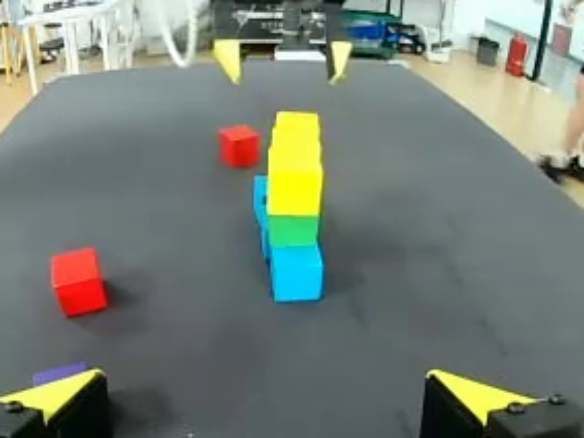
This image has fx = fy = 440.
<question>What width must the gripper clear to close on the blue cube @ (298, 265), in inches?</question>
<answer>1.3 inches</answer>
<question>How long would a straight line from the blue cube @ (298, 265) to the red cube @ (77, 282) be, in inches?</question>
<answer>5.4 inches</answer>
